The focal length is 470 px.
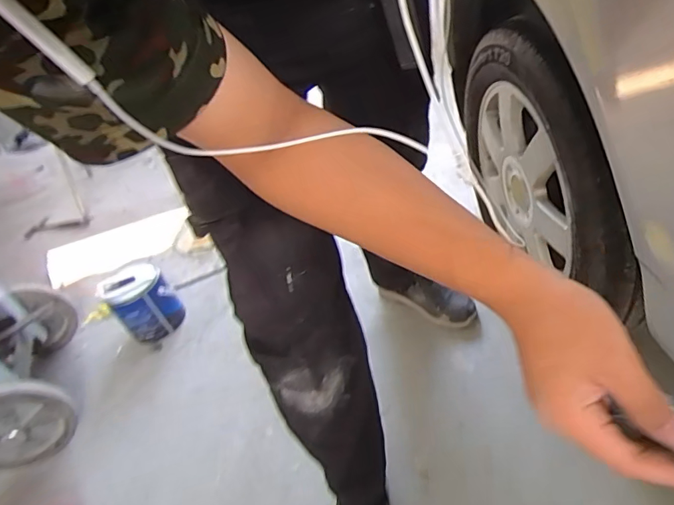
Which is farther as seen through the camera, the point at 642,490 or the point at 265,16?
the point at 642,490

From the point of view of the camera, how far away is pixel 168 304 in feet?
4.16

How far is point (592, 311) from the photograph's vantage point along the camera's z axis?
275mm

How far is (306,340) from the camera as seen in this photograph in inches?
21.58

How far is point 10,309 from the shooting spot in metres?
1.21

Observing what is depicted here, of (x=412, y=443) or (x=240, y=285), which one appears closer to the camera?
(x=240, y=285)

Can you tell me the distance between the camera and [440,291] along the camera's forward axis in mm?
1049

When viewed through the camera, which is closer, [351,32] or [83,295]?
[351,32]

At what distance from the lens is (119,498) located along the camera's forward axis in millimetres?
894

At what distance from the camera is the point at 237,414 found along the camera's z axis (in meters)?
1.03

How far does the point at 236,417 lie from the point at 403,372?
14.58 inches

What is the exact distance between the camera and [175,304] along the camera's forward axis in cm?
129.0

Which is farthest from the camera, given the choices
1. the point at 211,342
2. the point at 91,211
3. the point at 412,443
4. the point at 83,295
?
the point at 91,211

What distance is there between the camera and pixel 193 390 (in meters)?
1.09

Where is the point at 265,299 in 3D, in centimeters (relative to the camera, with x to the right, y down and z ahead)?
(-7.8, 5.1, 52.7)

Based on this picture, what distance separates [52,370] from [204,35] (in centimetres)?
114.2

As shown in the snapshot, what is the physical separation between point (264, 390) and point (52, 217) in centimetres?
144.6

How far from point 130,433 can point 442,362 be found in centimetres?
64.1

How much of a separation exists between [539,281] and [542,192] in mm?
539

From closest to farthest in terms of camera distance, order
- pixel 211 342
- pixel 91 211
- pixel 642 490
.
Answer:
pixel 642 490
pixel 211 342
pixel 91 211

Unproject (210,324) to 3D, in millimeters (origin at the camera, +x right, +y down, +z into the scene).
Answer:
(-328, 189, 1271)

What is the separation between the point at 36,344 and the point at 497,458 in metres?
1.11

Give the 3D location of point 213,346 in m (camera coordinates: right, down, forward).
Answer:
(-0.306, 0.235, 1.210)
